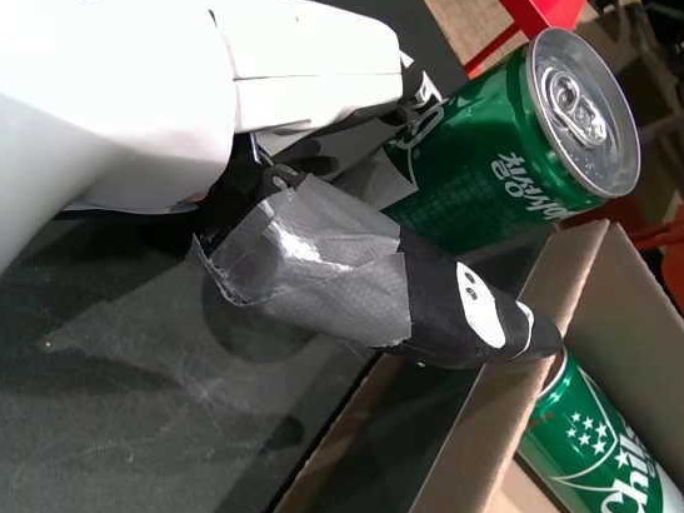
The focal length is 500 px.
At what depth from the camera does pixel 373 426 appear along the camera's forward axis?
19.3 centimetres

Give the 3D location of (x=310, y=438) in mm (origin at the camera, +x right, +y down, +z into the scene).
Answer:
(-13, 78, 212)

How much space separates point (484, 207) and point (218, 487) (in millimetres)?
140

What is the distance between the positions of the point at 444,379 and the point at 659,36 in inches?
139.39

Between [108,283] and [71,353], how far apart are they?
1.07 inches

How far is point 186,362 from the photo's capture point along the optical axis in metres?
0.191

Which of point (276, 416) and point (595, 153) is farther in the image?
point (276, 416)

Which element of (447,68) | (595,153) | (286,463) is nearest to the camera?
(595,153)

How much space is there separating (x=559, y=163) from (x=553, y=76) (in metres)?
0.027

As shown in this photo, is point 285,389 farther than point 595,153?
Yes

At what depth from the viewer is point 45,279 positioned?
17.1 cm

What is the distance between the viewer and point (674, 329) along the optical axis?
222 mm

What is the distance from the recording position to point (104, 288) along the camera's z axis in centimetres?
18.1

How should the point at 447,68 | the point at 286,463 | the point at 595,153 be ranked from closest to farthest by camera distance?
the point at 595,153
the point at 286,463
the point at 447,68

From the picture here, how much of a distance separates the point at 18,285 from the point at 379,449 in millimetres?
136

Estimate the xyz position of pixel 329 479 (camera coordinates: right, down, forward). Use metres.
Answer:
(-0.005, 0.082, 0.182)

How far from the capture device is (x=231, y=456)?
191 mm

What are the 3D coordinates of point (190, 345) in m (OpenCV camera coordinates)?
(-0.059, 0.035, 0.194)

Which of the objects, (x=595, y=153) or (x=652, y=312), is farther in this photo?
(x=652, y=312)

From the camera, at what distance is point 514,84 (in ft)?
0.447

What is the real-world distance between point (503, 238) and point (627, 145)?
0.047 m

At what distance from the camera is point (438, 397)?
18.1cm

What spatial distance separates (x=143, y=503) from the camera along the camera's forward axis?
170 millimetres
